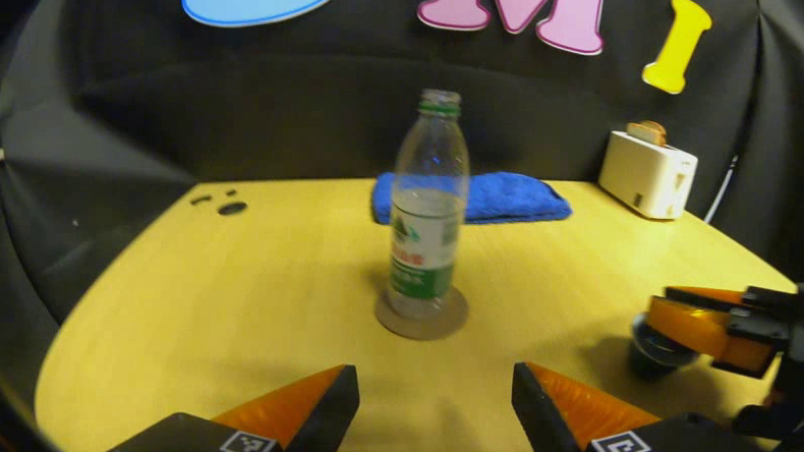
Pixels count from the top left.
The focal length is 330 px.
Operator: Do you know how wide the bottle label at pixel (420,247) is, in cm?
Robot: 5.2 cm.
